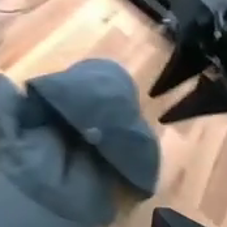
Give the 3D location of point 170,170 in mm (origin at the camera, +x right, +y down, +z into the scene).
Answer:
(77, 81, 609)

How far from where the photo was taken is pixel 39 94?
0.443 meters

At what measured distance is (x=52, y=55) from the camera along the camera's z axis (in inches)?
24.55

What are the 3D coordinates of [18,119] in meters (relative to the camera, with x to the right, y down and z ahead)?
(-0.103, 0.006, 0.448)

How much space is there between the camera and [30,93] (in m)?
0.449

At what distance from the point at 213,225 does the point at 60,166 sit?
0.258 metres

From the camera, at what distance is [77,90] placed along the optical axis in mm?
450

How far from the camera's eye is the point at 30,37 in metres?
0.623

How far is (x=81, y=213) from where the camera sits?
0.450 m

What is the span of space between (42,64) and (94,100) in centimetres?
18.2

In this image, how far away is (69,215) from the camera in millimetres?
434

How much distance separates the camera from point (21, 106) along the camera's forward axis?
454mm

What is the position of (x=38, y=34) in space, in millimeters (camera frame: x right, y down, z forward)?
(-114, -117, 635)

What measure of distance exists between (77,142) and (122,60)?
0.263m

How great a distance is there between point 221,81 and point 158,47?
0.373 meters

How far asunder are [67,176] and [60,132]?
0.050m

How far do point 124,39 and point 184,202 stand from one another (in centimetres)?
29.8

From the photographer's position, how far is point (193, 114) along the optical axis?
0.449 m
